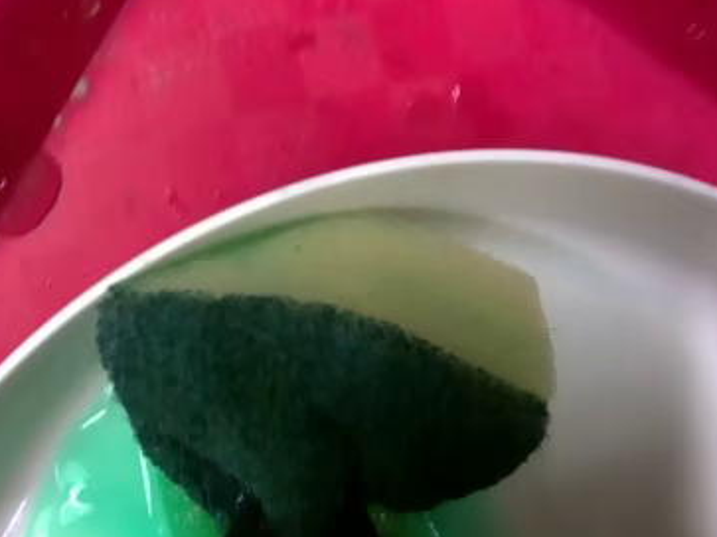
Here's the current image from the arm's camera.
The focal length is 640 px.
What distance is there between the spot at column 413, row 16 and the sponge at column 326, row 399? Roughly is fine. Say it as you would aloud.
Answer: Six centimetres
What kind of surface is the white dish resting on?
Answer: A wet, shiny red surface
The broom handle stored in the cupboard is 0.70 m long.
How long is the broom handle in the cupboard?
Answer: 0.70 m
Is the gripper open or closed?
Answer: The gripper can't be made out clearly enough to tell whether it is open or closed.
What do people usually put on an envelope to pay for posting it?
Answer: A postage stamp
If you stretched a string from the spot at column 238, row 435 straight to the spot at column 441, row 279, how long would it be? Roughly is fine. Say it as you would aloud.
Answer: Four centimetres
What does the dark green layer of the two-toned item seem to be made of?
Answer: Rough scouring fibre
